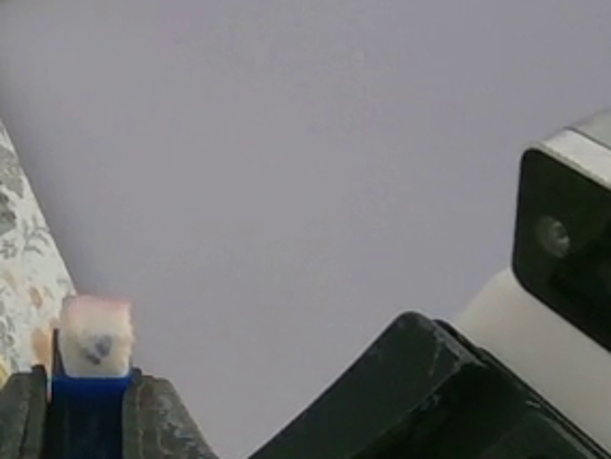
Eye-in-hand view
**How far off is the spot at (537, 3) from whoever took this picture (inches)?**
In camera coordinates, the spot at (537, 3) has a depth of 32.7 in.

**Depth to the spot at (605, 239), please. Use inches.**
The estimated depth of the spot at (605, 239) from the camera is 8.0 in.

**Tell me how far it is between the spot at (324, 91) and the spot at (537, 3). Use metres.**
The spot at (324, 91) and the spot at (537, 3) are 0.185 m apart.

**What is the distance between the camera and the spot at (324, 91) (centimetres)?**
Seen from the camera, the spot at (324, 91) lies at a depth of 86.0 cm.

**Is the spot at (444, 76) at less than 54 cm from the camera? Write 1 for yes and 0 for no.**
0

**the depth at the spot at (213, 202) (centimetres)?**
From where the picture was taken, the spot at (213, 202) is about 87.6 cm away.

